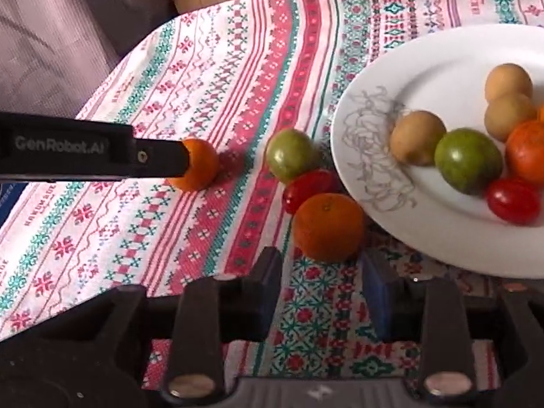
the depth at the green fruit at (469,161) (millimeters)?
188
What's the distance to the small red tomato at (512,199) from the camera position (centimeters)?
17.8
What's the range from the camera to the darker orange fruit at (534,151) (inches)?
7.3
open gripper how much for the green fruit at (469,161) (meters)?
0.028
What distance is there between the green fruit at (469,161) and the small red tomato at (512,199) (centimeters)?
2.6
